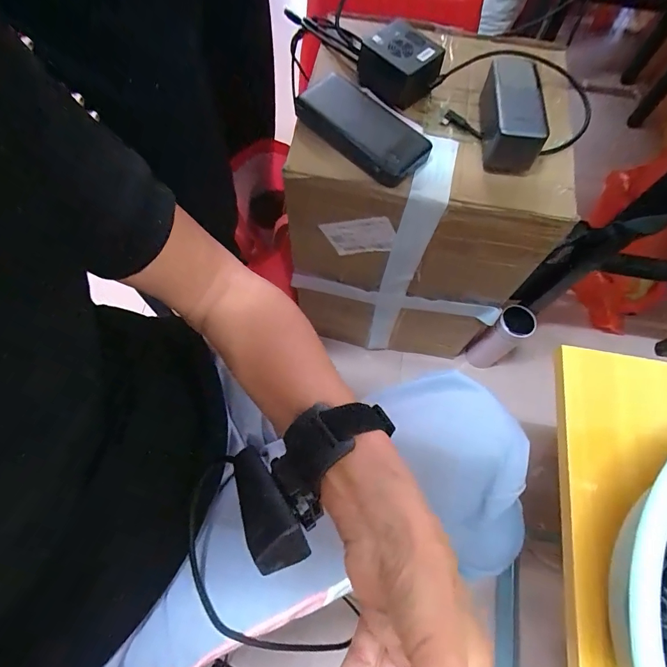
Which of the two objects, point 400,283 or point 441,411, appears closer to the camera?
point 441,411

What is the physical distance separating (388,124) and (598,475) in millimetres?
431

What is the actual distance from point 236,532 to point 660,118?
1363 millimetres

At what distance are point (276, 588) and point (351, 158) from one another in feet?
1.434

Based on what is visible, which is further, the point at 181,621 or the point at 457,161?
the point at 457,161

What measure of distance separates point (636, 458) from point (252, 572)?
356mm

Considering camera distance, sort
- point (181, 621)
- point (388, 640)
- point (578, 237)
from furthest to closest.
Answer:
1. point (578, 237)
2. point (181, 621)
3. point (388, 640)

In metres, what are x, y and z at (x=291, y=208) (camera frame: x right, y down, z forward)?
(-0.056, -0.168, 0.536)

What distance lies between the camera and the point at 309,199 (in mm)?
496

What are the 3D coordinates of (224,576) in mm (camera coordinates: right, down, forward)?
(-89, 198, 324)

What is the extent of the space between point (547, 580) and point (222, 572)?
65.5cm

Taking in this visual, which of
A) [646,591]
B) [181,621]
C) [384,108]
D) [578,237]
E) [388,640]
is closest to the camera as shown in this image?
[388,640]

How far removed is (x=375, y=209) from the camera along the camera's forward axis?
1.571 ft

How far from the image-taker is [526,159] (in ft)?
1.446

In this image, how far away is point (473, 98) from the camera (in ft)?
1.678

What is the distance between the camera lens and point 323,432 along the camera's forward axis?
8.76 inches

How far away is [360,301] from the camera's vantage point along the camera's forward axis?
70.0 cm

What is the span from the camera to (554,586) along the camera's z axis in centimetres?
69.9

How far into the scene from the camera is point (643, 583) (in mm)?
237

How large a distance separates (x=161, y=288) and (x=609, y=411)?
39.6cm

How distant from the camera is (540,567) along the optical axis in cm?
71.9

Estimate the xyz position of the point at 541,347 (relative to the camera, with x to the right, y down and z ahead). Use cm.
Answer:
(45.2, 3.1, 86.5)
